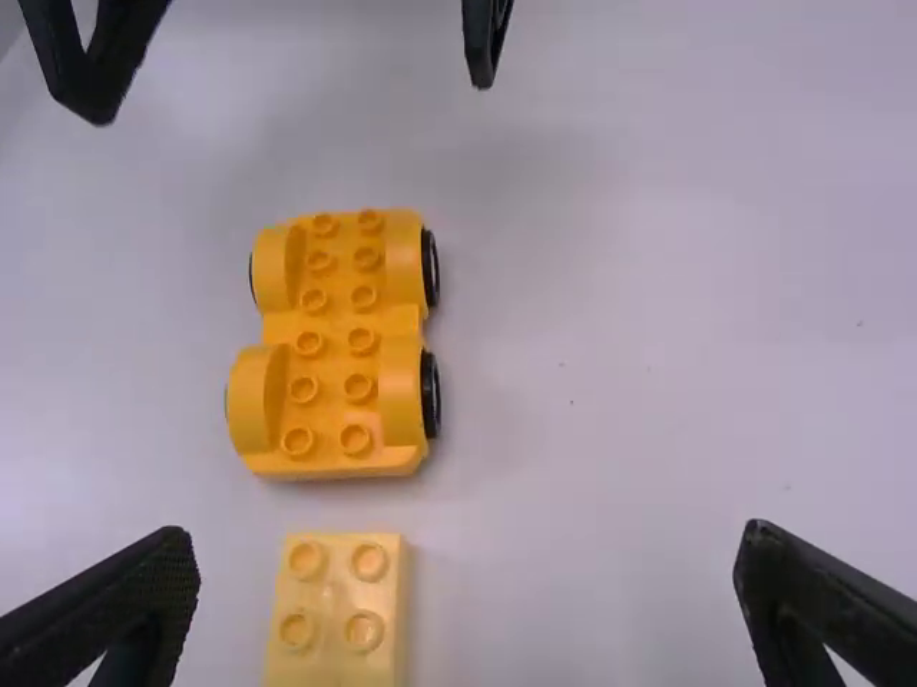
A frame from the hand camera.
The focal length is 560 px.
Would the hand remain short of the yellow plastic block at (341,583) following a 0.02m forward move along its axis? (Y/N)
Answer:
Y.
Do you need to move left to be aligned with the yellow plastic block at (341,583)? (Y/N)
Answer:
Y.
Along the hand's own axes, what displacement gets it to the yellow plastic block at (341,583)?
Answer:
0.032m to the left, then 0.048m down, then 0.036m forward.
